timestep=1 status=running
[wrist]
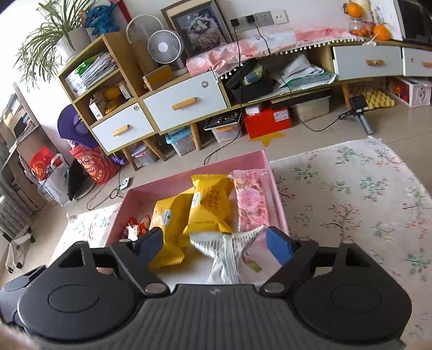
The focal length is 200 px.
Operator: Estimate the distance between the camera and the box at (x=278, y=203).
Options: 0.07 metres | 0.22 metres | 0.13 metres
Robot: 0.22 metres
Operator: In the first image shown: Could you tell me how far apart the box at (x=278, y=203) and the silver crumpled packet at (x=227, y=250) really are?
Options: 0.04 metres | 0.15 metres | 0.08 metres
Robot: 0.08 metres
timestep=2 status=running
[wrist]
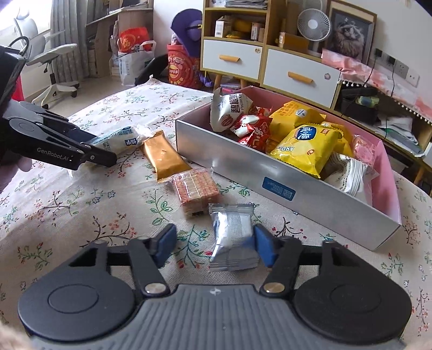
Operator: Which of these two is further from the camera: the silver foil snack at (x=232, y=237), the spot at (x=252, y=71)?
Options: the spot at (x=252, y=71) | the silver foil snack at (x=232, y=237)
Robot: the spot at (x=252, y=71)
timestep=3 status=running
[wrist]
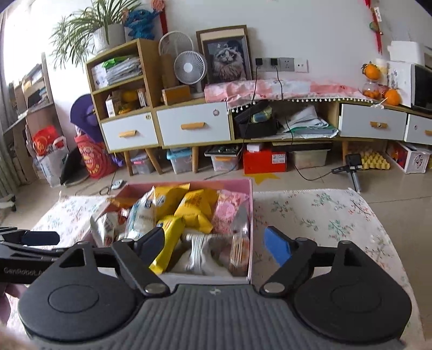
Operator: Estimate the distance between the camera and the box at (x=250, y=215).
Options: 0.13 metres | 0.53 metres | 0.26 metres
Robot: 0.26 metres
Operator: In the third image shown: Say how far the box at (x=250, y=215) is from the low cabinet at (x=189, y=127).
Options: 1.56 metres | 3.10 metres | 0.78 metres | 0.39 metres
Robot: 0.78 metres
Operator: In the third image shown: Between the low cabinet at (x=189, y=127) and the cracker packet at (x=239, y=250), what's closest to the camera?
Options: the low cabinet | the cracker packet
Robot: the cracker packet
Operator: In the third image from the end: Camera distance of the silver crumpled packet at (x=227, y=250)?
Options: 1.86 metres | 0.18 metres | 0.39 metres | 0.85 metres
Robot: 0.18 metres
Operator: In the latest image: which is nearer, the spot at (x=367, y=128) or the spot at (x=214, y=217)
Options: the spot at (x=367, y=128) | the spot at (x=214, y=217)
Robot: the spot at (x=214, y=217)
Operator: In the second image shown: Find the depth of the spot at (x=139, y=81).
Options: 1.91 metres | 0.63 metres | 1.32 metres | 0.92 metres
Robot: 1.32 metres
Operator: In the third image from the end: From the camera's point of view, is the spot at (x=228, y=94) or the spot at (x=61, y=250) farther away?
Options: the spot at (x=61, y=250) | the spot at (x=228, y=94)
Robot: the spot at (x=228, y=94)
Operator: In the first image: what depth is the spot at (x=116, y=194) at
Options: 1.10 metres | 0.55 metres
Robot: 1.10 metres
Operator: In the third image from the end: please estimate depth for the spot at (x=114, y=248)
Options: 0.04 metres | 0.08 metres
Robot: 0.08 metres
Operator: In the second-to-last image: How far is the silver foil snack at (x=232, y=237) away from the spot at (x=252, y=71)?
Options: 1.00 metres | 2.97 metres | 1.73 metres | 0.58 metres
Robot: 1.00 metres
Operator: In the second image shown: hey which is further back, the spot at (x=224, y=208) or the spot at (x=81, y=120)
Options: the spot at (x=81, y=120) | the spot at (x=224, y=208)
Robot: the spot at (x=81, y=120)
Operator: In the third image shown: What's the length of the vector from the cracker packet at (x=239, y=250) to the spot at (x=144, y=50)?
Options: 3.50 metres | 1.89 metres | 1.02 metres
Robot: 1.02 metres
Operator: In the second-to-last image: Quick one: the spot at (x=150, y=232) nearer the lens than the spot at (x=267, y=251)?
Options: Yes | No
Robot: No
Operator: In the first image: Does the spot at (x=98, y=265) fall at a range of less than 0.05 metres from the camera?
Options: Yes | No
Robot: No
